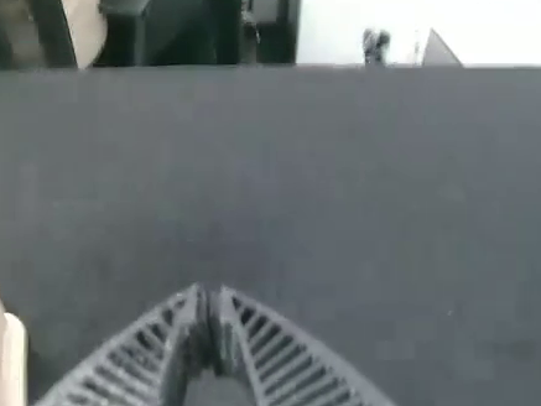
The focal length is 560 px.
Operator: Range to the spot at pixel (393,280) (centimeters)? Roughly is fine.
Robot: 27 cm
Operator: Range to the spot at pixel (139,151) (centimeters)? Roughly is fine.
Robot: 35 cm
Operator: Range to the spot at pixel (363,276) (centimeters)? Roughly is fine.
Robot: 27 cm
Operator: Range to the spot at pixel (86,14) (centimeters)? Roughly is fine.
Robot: 71 cm
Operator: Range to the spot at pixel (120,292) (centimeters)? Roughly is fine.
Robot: 26 cm
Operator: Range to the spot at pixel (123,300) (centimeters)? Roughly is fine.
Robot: 26 cm
